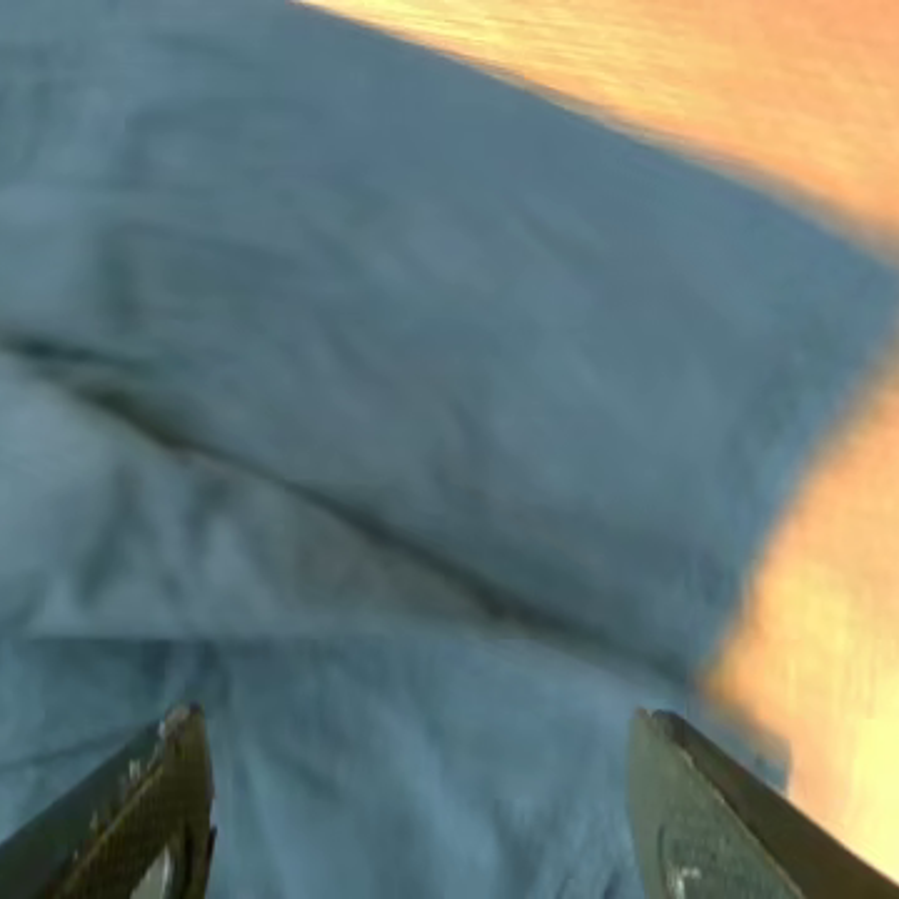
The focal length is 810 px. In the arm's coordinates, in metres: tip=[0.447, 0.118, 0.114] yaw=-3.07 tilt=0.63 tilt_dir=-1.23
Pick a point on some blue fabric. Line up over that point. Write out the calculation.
Blue fabric: pixel (235, 378)
Where the gripper would land: (525, 663)
Gap right in the picture: about -0.087 m
Gap up in the picture: about 0.081 m
Picture right, in the arm's axes = (cos(yaw), sin(yaw)) = (cos(-3.07), sin(-3.07)) = (-0.997, -0.072)
Picture up, in the arm's axes = (-sin(yaw), cos(yaw)) = (0.072, -0.997)
Move = gap right * picture right + gap up * picture up = -0.087 * (-0.997, -0.072) + 0.081 * (0.072, -0.997) = (0.093, -0.074) m
Goal = tip + move = (0.447, 0.118) + (0.093, -0.074) = (0.540, 0.044) m
Distance to move = sqrt(0.093^2 + (-0.074)^2) = 0.119 m
Lined up before the move (within 0.02 m)? 0.119 >= 0.02, so no
